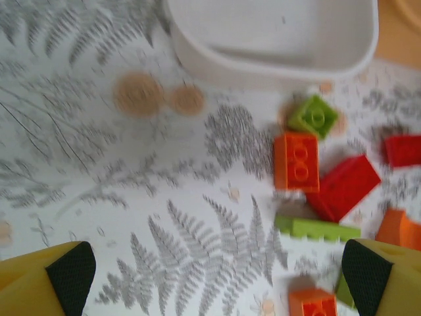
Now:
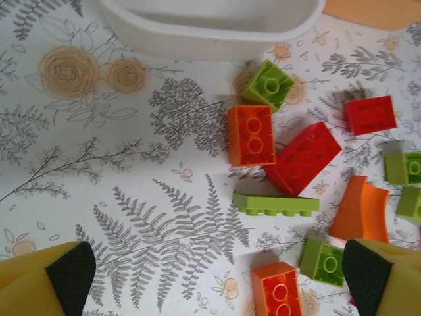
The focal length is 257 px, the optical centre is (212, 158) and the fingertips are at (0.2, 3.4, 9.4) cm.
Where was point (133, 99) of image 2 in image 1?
[191, 121]
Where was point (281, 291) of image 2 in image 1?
out of view
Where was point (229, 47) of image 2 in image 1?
[282, 81]
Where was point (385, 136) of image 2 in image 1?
out of view
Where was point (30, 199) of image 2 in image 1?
[94, 207]
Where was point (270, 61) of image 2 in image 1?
[317, 95]
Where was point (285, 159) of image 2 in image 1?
[327, 187]
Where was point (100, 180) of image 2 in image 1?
[157, 194]
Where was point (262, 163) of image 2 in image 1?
[306, 189]
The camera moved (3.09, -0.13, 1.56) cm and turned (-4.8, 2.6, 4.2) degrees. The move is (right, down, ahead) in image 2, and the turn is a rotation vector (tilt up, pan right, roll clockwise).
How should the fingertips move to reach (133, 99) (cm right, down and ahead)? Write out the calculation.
Match in image 1: (191, 121)
Lens distortion: small
Without the rotation = (191, 121) rotated by (4.8, -2.6, -4.2) degrees = (175, 101)
Disparity in x = 175 - 133 = 42 px
Pixels from centre = 175 - 212 = -37 px
Depth = (focal length * move right - pixels from centre * move ahead) / disparity = (257 * 3.09 - (-37) * 1.56) / 42 = (794.13 - (-57.72)) / 42 = 851.85 / 42 = 20.3 cm
Right of the camera = (x - centre x) * depth / focal length = (133 - 212) * 20.3 / 257 = -6.2 cm
Down from the camera = (y - centre y) * depth / focal length = (99 - 158) * 20.3 / 257 = -4.7 cm
From the fingertips = (right, down, depth) - fingertips = (-6.2, -4.7, 20.3) - (0.2, 3.4, 9.4) = (-6.4, -8.1, 10.9) cm
Is that point where the fingertips would close? no
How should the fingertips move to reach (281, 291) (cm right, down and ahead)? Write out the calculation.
Match in image 1: out of view, so can't triangulate
Depth ≈ 20.4 cm
Right of the camera = (x - centre x) * depth / focal length = (281 - 212) * 20.4 / 257 = 5.5 cm
Down from the camera = (y - centre y) * depth / focal length = (291 - 158) * 20.4 / 257 = 10.6 cm
From the fingertips = (right, down, depth) - fingertips = (5.5, 10.6, 20.4) - (0.2, 3.4, 9.4) = (5.3, 7.2, 11.0) cm
Is that point where the fingertips would close? no
